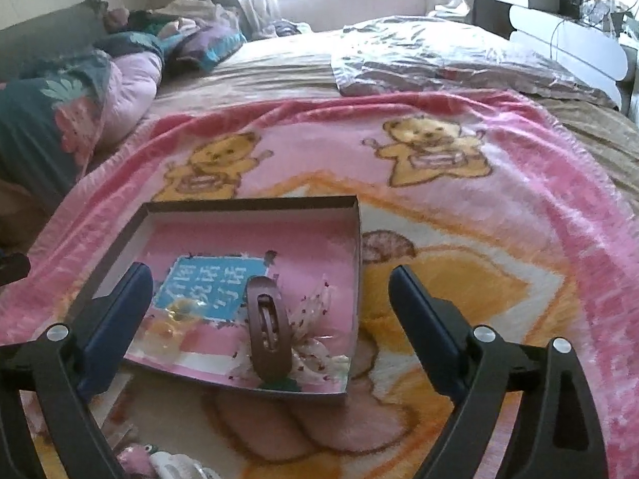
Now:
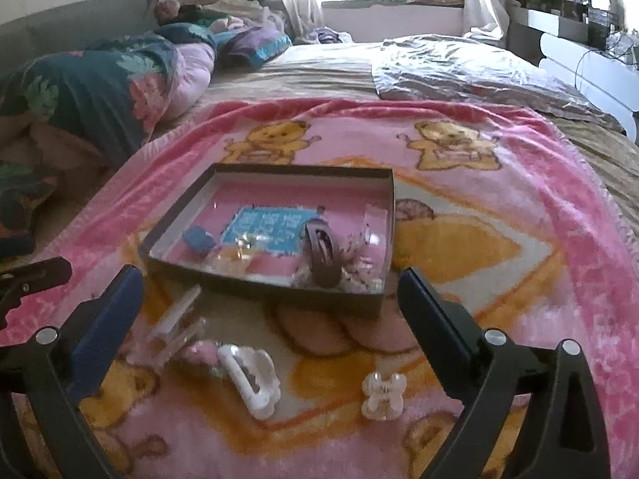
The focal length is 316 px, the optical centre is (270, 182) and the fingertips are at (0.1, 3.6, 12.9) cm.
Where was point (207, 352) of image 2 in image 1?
[138, 460]
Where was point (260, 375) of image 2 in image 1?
out of view
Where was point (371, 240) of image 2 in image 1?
[333, 301]
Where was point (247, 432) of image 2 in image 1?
out of view
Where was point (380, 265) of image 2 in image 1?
[346, 335]
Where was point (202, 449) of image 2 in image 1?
out of view
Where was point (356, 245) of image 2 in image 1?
[311, 316]
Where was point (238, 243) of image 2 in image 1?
[169, 314]
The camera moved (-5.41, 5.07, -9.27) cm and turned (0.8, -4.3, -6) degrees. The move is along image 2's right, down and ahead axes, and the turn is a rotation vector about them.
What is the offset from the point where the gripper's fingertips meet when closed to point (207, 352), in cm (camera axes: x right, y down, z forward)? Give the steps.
In image 1: (138, 460)
Lens distortion: too large to triangulate
Estimated depth ≈ 24.8 cm
Right of the camera ≈ -5.6 cm
Down from the camera ≈ 15.1 cm
Offset = (right, down, depth) − fingertips = (-5.6, 15.1, 24.8) − (0.1, 3.6, 12.9) = (-5.7, 11.5, 11.9) cm
Between the fingers? no
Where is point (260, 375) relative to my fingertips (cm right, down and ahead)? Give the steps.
In image 1: out of view, so can't triangulate
Estimated depth ≈ 23.2 cm
Right of the camera ≈ -0.8 cm
Down from the camera ≈ 16.4 cm
Offset = (right, down, depth) − fingertips = (-0.8, 16.4, 23.2) − (0.1, 3.6, 12.9) = (-0.9, 12.8, 10.3) cm
Between the fingers? no
